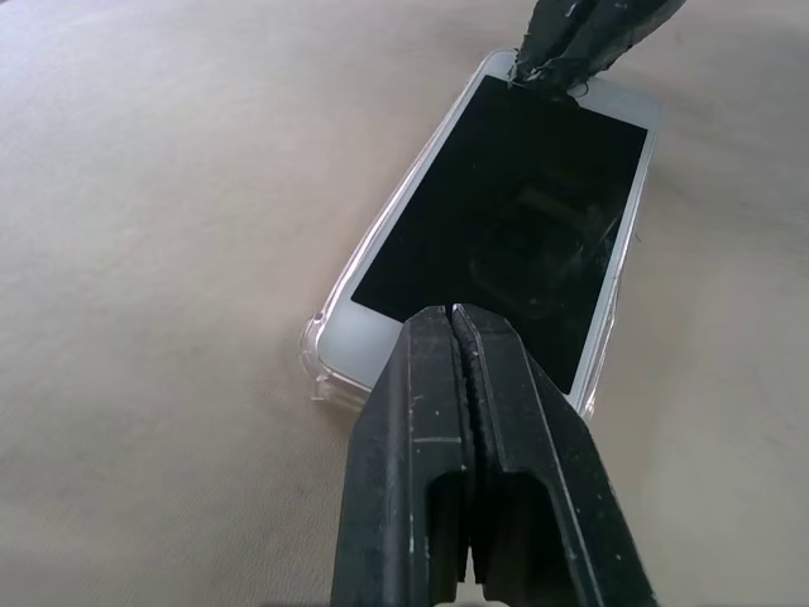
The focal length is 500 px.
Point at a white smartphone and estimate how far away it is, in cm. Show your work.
Location: (510, 218)
Endpoints: (381, 213), (620, 270)
Apparent span = √((620 − 381)² + (270 − 213)²) = 246 px
True span ≈ 5.9 cm
Distance = focal length × true span / apparent span = 500 × 5.9 / 246 = 12.0 cm
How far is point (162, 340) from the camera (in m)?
0.11
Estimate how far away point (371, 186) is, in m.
0.14
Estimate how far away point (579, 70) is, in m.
0.13
